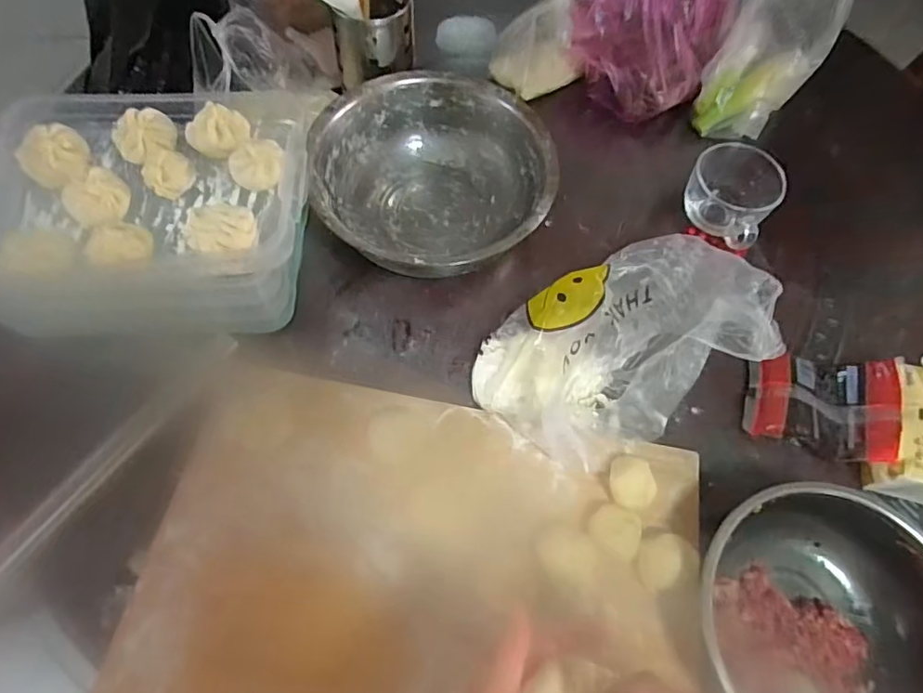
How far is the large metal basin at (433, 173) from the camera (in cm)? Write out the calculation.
Opposite edges: (308, 173), (560, 173)
Real size ~ 30.7 cm
Size in pixels = 560 - 308 = 252 px
Focal length ~ 550 px
Depth = focal length * real size / size in pixels = 550 * 30.7 / 252 = 67.0 cm
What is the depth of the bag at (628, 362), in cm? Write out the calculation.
Opposite edges: (510, 426), (748, 261)
Real size ~ 29.4 cm
Size in pixels = sqrt((748 - 510)**2 + (426 - 261)**2) = 290 px
Depth = focal length * real size / size in pixels = 550 * 29.4 / 290 = 55.8 cm
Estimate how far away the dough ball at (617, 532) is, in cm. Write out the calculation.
Opposite edges: (591, 515), (638, 548)
Real size ~ 5.5 cm
Size in pixels = sqrt((638 - 591)**2 + (548 - 515)**2) = 57 px
Depth = focal length * real size / size in pixels = 550 * 5.5 / 57 = 53.1 cm
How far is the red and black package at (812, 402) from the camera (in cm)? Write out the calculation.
Opposite edges: (743, 406), (902, 413)
Real size ~ 17.1 cm
Size in pixels = sqrt((902 - 743)**2 + (413 - 406)**2) = 159 px
Depth = focal length * real size / size in pixels = 550 * 17.1 / 159 = 59.2 cm
